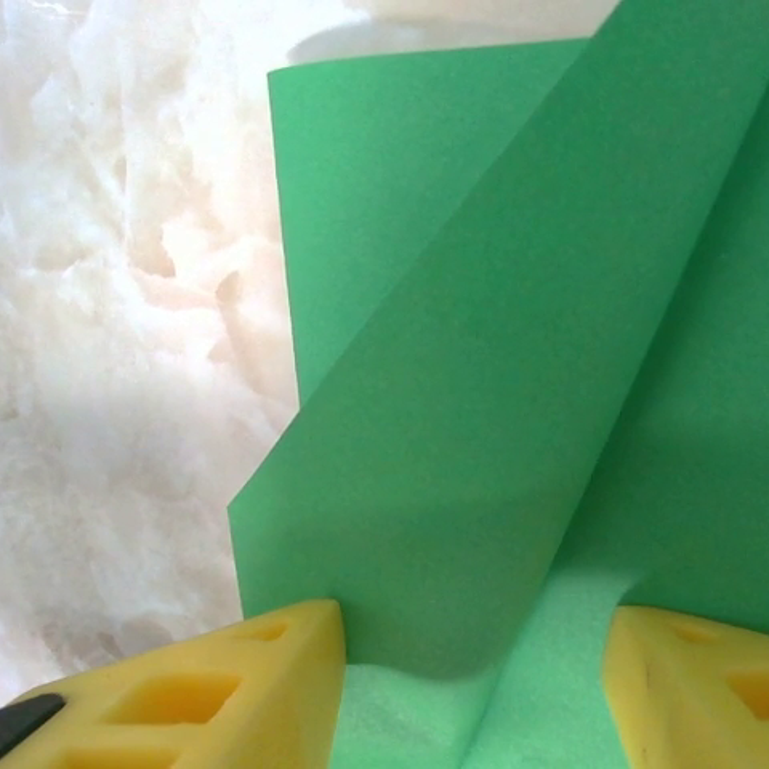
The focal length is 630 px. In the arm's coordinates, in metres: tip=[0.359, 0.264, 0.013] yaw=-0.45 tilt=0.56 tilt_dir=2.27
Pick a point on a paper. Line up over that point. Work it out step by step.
Paper: at (497, 369)
Going straight down, the gripper lands at: (487, 627)
Gap right in the image ≈ 0.001 m
Gap up in the image ≈ 0.038 m
Image right, in the arm's axes = (cos(yaw), sin(yaw)) = (cos(-0.45), sin(-0.45)) = (0.900, -0.435)
Image up, in the arm's axes = (-sin(yaw), cos(yaw)) = (0.435, 0.900)
Move = gap right × image right + gap up × image up = 0.001 × (0.900, -0.435) + 0.038 × (0.435, 0.900) = (0.017, 0.034) m
New position = tip + move = (0.359, 0.264) + (0.017, 0.034) = (0.376, 0.298) m
Length of the move = √(0.017² + 0.034²) = 0.038 m
Lined up before the move (within 0.02 m)? 0.038 ≥ 0.02, so no
